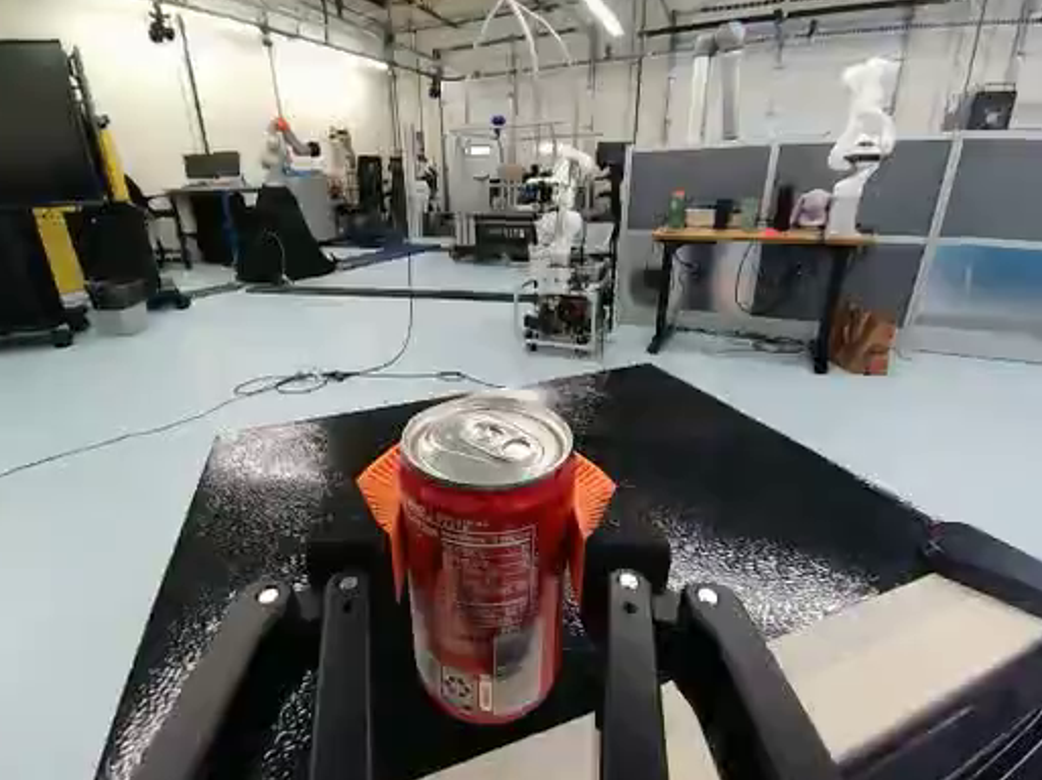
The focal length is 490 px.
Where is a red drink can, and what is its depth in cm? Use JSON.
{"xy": [486, 583], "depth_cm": 15.0}
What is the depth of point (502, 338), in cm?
335.0
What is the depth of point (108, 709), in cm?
98.5
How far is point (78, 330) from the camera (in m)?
3.515
